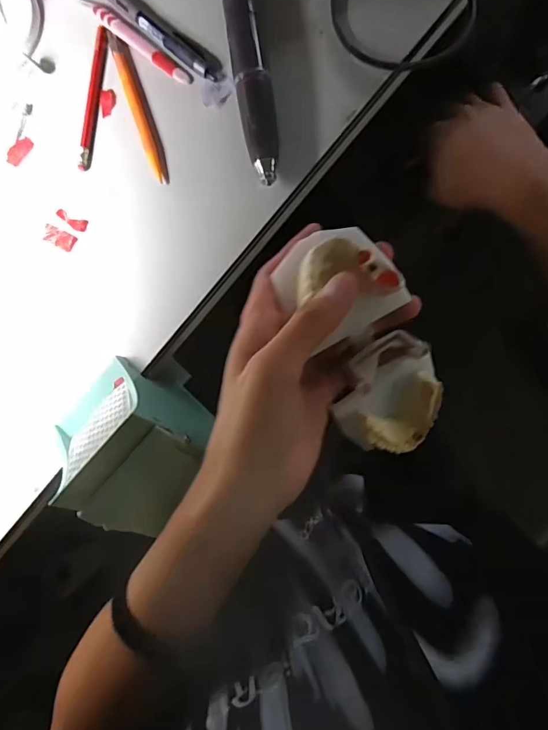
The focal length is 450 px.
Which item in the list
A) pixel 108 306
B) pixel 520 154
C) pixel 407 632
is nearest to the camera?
pixel 407 632

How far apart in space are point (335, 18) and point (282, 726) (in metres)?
0.467

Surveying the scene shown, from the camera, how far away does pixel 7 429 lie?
1.450 ft

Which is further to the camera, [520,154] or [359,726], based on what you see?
[520,154]

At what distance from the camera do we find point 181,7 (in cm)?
36.7

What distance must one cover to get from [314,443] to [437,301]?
0.209 m

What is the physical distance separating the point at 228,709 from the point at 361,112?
41.1 centimetres

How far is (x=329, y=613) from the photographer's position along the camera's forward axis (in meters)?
0.286

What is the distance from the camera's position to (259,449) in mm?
227

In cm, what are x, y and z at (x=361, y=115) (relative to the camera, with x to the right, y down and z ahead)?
(6.4, -18.3, 33.2)

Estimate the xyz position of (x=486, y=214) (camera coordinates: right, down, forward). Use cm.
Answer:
(16.8, -11.9, 36.2)

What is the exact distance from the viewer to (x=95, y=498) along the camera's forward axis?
28.0 cm

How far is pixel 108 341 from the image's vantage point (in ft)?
1.344

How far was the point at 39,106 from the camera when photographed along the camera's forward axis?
368mm

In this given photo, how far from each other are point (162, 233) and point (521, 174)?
0.936 ft

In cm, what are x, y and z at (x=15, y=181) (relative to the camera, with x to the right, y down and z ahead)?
(-21.4, -15.3, 36.7)

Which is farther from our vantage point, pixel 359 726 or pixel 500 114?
pixel 500 114

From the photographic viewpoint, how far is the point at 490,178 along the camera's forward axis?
0.355 metres

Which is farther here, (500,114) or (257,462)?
(500,114)

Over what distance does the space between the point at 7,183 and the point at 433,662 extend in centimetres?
44.5

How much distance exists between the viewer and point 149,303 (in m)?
0.414

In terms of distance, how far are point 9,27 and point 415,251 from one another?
1.288 feet

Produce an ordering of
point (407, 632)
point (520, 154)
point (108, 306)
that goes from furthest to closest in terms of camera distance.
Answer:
1. point (108, 306)
2. point (520, 154)
3. point (407, 632)
